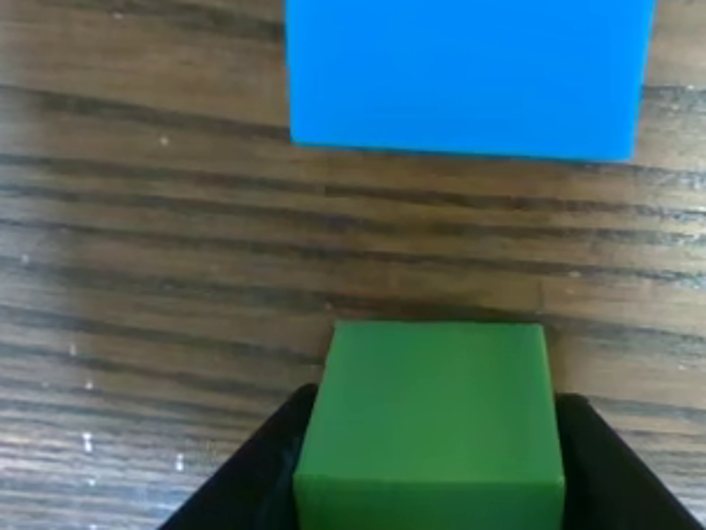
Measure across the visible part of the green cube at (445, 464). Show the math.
Actual span ≈ 2.5 cm
Edge pixels: (300, 464), (560, 464)
Span in pixels = 560 - 300 = 260 px
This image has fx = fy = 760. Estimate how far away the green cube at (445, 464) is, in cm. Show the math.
Depth = focal length * actual span / span in pixels = 760 * 2.5 / 260 = 7.3 cm
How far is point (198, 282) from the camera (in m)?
0.093
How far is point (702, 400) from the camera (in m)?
0.098
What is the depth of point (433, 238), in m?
0.090
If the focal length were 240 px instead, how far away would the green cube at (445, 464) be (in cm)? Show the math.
Depth = focal length * actual span / span in pixels = 240 * 2.5 / 260 = 2.3 cm
